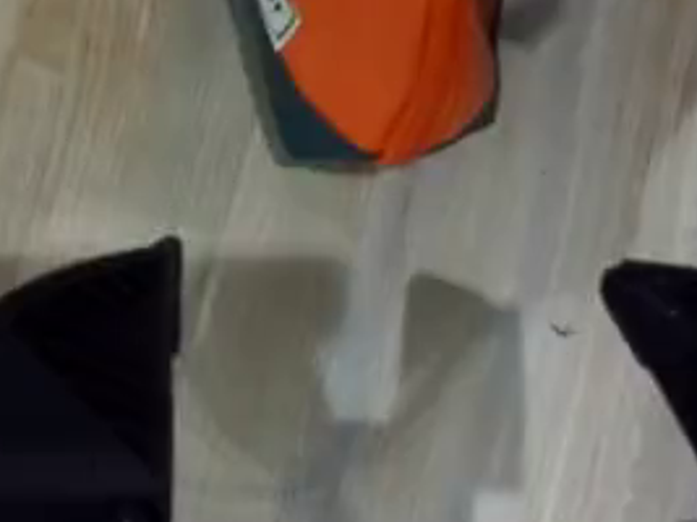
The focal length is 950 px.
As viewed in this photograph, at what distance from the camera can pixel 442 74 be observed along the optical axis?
28.2 centimetres

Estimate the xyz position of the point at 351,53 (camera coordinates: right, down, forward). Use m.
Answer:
(0.001, -0.062, 0.287)

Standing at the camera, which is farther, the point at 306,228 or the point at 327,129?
the point at 306,228

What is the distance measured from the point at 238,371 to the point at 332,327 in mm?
38

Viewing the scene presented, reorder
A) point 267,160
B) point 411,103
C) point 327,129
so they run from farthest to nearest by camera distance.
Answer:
point 267,160 → point 327,129 → point 411,103

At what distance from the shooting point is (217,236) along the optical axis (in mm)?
344

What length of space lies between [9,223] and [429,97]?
153mm

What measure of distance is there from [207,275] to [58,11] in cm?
11.2

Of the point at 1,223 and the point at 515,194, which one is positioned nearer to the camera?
the point at 1,223

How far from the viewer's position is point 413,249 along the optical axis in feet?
1.187

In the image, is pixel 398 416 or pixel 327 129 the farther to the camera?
pixel 398 416

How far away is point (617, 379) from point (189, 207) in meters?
0.171

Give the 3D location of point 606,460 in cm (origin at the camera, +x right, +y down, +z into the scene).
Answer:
(9.2, 7.2, 37.5)

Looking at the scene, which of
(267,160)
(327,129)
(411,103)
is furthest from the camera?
(267,160)

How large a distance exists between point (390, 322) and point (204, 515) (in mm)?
96

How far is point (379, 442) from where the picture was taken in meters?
0.354

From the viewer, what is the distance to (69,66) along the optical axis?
0.333 m

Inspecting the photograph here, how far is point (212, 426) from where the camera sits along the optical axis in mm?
339

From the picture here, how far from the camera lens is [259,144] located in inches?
13.76

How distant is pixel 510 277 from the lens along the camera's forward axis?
37.0 centimetres

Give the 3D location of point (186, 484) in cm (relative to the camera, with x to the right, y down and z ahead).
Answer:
(-5.7, 7.9, 33.6)

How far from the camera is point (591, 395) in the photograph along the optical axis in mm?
375

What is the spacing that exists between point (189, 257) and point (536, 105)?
0.476 ft
